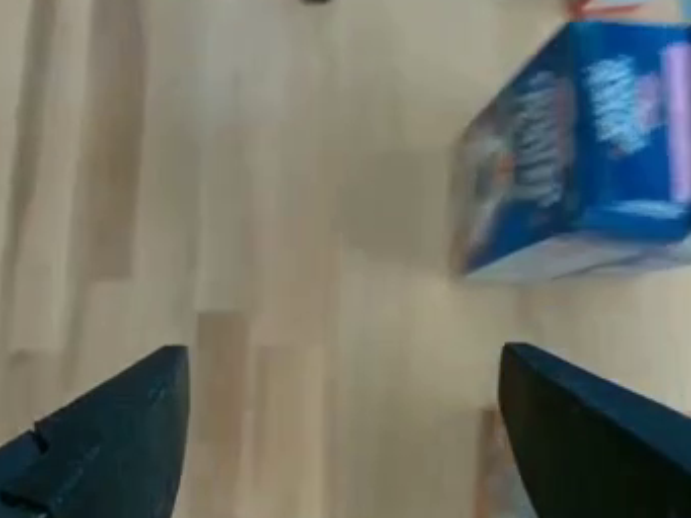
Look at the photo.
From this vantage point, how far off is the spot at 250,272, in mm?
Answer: 461 millimeters.
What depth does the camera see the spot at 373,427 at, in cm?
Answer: 30.9 centimeters.
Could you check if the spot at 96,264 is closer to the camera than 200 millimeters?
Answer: No.
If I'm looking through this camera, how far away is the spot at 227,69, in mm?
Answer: 488 millimeters.
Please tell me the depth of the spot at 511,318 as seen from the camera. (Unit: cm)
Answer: 33.1 centimeters.
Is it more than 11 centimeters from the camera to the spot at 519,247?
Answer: Yes.
